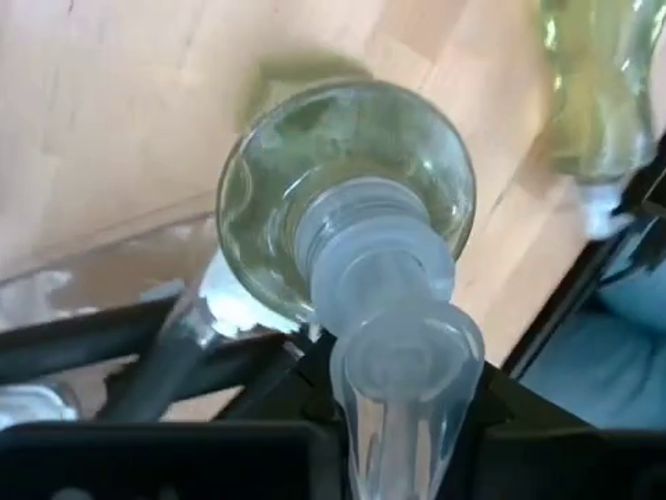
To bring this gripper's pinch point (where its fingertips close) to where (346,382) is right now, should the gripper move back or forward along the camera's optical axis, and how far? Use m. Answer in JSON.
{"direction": "back", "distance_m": 0.039}

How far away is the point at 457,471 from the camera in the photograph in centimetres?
6.0

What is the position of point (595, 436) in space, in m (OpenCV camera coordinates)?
(0.020, 0.014, 0.034)

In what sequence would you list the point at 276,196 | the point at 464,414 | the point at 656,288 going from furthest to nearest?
the point at 656,288 → the point at 276,196 → the point at 464,414

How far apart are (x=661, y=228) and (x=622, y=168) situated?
84 millimetres

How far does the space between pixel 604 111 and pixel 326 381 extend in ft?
0.920

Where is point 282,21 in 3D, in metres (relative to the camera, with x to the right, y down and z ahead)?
(-0.031, -0.141, 0.279)

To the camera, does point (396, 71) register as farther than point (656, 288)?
No

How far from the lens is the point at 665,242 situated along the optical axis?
326 mm

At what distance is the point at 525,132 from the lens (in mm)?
329

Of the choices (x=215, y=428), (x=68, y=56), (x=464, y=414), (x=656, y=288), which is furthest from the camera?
(x=656, y=288)

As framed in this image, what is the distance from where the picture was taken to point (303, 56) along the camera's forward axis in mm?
288

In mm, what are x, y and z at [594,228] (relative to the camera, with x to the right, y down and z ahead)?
(186, -15, 318)

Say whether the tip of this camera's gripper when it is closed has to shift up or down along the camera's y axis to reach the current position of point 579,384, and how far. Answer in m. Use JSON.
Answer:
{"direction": "down", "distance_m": 0.111}

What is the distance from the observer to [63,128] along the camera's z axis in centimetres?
28.0

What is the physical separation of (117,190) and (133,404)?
143 mm

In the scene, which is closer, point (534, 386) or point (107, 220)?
point (107, 220)

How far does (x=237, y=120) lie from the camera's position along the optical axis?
0.967 ft

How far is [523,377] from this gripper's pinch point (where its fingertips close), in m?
0.361

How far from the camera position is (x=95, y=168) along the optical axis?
0.291 metres

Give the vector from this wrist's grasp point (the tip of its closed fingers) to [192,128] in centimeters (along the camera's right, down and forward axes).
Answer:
(-10.2, -9.9, 18.3)

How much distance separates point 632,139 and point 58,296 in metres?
0.394

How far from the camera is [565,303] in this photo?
15.21 inches

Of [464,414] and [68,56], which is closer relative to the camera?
[464,414]

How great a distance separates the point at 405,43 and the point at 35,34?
22.4 cm

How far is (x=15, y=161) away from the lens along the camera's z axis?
0.925 feet

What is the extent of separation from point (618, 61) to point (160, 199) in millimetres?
299
